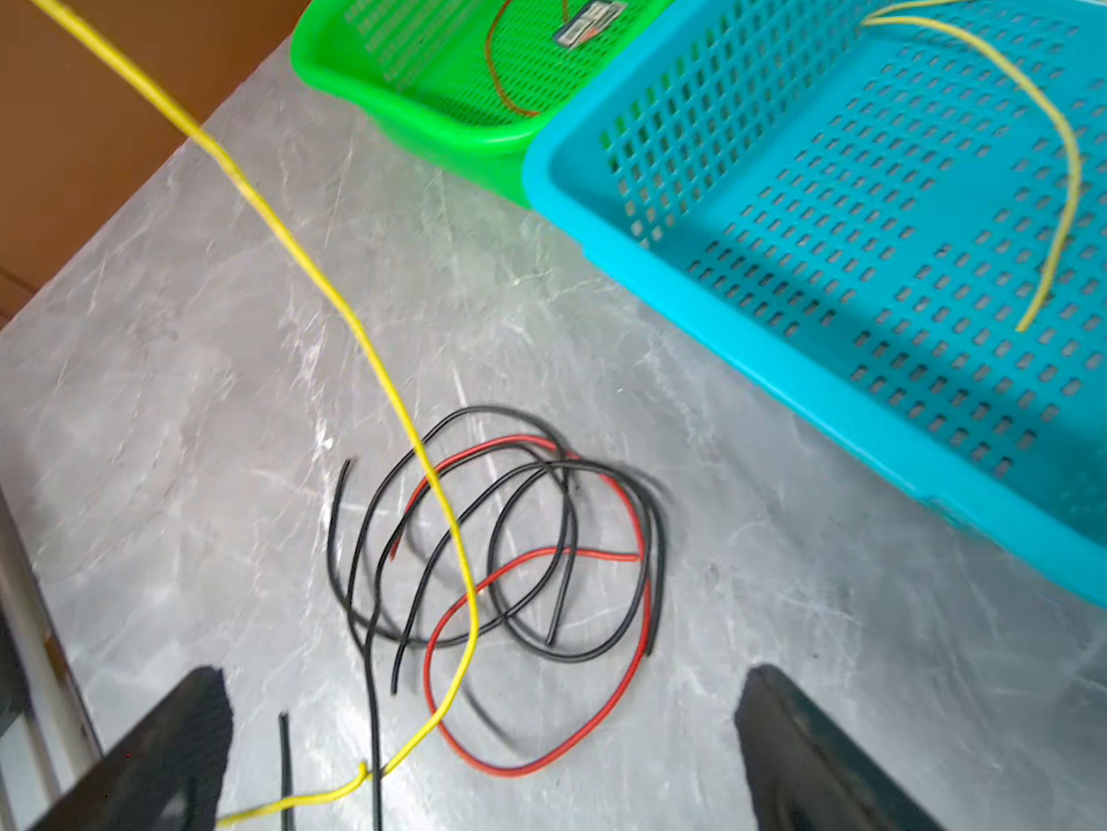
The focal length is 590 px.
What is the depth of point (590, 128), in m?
0.28
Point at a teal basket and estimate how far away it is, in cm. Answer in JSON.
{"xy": [806, 175], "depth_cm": 34.2}
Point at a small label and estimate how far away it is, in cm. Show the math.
Position in the image: (602, 11)
Edges: (564, 47), (612, 1)
Apparent span = sqrt((612 - 564)^2 + (47 - 1)^2) = 66 px
True span: about 5.5 cm
Distance = focal length * true span / apparent span = 590 * 5.5 / 66 = 49.2 cm
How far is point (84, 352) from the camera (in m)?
0.51
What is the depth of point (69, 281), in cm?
57.0
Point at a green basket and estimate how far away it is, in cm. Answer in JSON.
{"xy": [391, 33], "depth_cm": 47.5}
